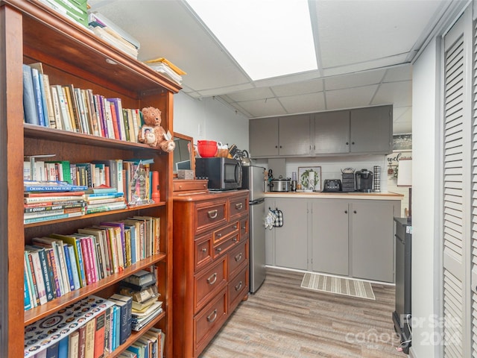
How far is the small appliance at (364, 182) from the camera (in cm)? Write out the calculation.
Opposite edges: (364, 168), (364, 192)
True span ≈ 35.4 cm
Span in the image = 192 − 168 = 24 px
Focal length ≈ 230 px
Distance from the camera = focal length × true span ÷ span in the image = 230 × 35.4 ÷ 24 = 339.2 cm
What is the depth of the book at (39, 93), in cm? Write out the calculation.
Opposite edges: (35, 68), (42, 125)
True span ≈ 22.5 cm
Span in the image = √((42 − 35)² + (125 − 68)²) = 57 px
Distance from the camera = focal length × true span ÷ span in the image = 230 × 22.5 ÷ 57 = 90.8 cm
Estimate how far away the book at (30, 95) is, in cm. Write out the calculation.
Opposite edges: (23, 64), (31, 124)
True span ≈ 22.6 cm
Span in the image = √((31 − 23)² + (124 − 64)²) = 61 px
Distance from the camera = focal length × true span ÷ span in the image = 230 × 22.6 ÷ 61 = 85.2 cm
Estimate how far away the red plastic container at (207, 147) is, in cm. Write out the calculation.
Opposite edges: (197, 148), (217, 148)
True span ≈ 20.2 cm
Span in the image = 217 − 197 = 20 px
Distance from the camera = focal length × true span ÷ span in the image = 230 × 20.2 ÷ 20 = 232.3 cm
